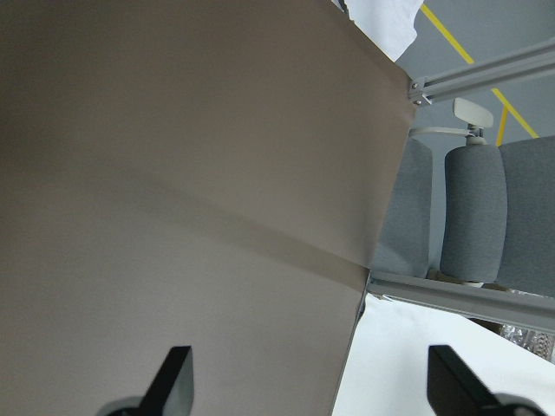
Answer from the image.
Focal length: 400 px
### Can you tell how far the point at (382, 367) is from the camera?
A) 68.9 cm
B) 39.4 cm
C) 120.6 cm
A

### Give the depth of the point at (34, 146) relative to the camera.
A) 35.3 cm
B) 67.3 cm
A

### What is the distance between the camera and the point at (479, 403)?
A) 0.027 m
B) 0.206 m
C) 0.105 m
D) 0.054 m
C

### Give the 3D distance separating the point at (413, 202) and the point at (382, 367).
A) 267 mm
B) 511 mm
B

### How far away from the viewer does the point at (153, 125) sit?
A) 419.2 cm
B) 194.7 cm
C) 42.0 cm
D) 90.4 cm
C

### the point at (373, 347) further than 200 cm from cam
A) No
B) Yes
A

